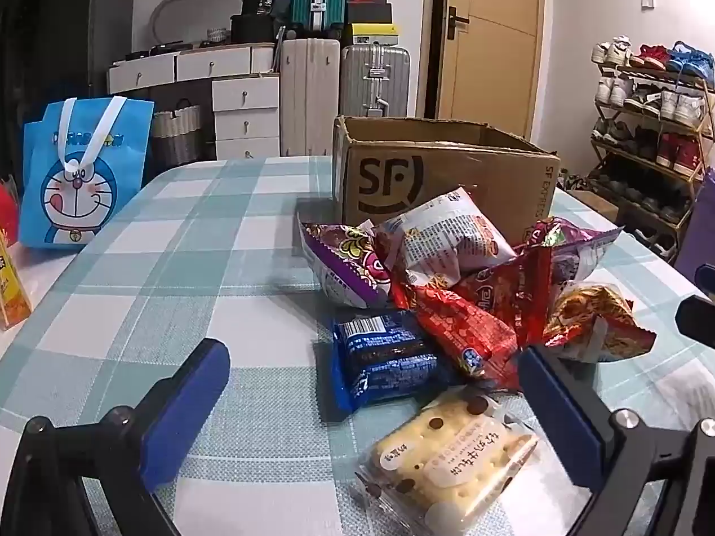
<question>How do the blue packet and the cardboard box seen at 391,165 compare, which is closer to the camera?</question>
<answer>blue packet</answer>
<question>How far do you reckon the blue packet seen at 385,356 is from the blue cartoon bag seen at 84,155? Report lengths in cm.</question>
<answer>65.4</answer>
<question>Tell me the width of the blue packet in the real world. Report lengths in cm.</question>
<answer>6.8</answer>
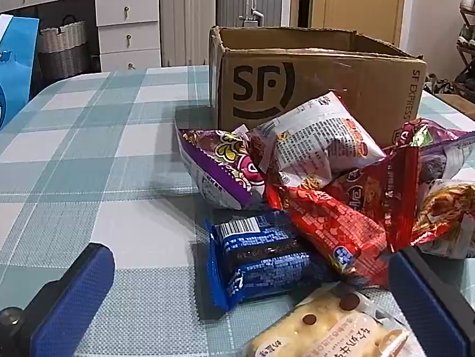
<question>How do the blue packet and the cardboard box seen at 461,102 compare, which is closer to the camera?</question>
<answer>blue packet</answer>
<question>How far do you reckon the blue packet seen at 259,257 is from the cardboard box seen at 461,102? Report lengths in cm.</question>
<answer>219.6</answer>
